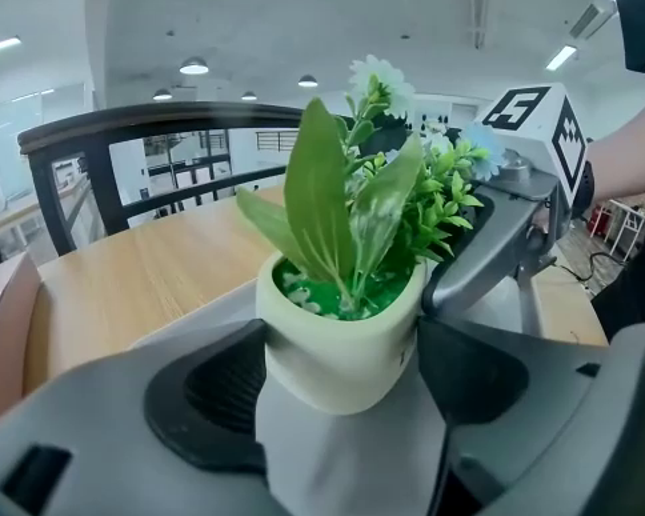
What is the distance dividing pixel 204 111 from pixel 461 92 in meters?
6.12

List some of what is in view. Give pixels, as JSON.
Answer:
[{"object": "pot", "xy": [339, 347]}]

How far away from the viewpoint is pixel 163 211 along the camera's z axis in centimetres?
623.1

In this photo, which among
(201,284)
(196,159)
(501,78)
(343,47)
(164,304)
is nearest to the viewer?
(164,304)

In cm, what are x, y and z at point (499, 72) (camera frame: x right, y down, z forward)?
(421.1, -426.9, 247.1)

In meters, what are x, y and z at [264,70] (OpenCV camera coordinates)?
(-2.049, -5.982, 4.748)

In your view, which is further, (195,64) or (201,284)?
(195,64)

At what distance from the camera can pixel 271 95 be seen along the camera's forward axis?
5428 millimetres

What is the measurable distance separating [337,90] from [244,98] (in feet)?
11.09

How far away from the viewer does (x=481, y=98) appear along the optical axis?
3174 millimetres

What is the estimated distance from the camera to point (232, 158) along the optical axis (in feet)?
24.27

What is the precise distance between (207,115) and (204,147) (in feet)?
26.24

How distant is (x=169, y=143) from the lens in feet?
17.17

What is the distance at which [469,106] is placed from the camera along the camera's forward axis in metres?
4.32

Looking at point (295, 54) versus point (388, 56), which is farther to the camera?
point (295, 54)

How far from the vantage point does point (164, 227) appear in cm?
36.9

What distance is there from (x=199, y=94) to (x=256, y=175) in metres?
6.73

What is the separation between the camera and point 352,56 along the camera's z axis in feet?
12.25
